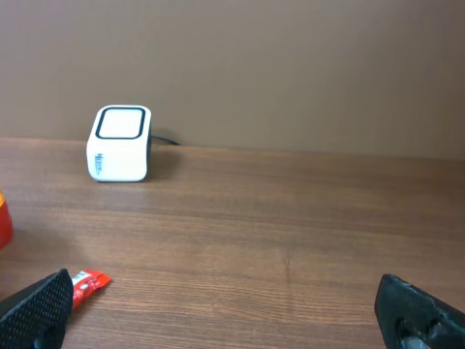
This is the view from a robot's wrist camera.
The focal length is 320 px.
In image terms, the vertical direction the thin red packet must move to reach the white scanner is up.
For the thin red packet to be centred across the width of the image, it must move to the right.
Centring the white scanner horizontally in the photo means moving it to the right.
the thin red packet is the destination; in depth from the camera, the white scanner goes closer
